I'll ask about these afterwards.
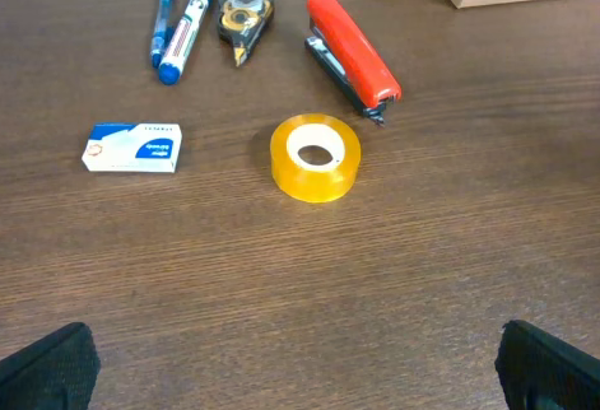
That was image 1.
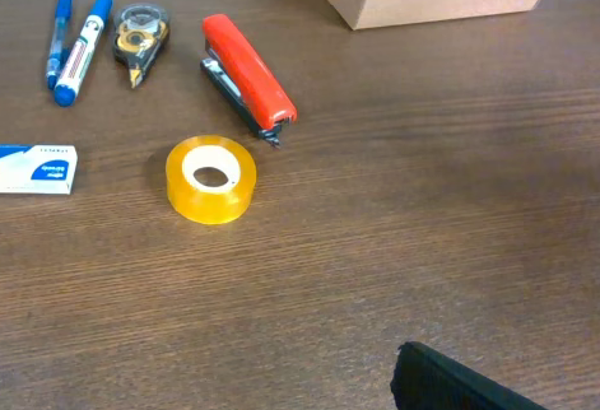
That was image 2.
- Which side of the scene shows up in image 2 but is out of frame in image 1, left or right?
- right
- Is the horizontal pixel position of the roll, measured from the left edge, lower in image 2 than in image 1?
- yes
